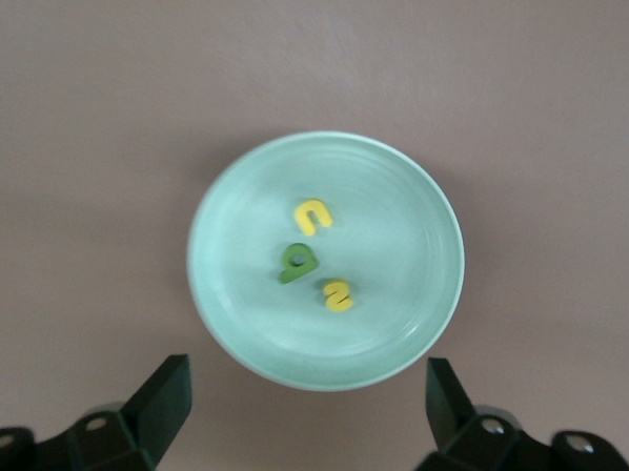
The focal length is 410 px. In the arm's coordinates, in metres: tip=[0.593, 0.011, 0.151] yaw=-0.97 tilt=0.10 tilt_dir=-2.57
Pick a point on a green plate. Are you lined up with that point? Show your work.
Green plate: pixel (421, 324)
Spot straight below the gripper: (323, 254)
Offset right in the picture ≈ 0.074 m
Offset up in the picture ≈ -0.053 m
Picture right, in the arm's axes = (cos(yaw), sin(yaw)) = (cos(-0.97), sin(-0.97)) = (0.565, -0.825)
Picture up, in the arm's axes = (-sin(yaw), cos(yaw)) = (0.825, 0.565)
Move = offset right × picture right + offset up × picture up = 0.074 × (0.565, -0.825) + (-0.053) × (0.825, 0.565) = (-0.002, -0.091) m
Target = tip + move = (0.593, 0.011) + (-0.002, -0.091) = (0.591, -0.080) m
Distance to move = √((-0.002)² + (-0.091)²) = 0.091 m
Lined up (within 0.02 m)? 0.091 ≥ 0.02, so no
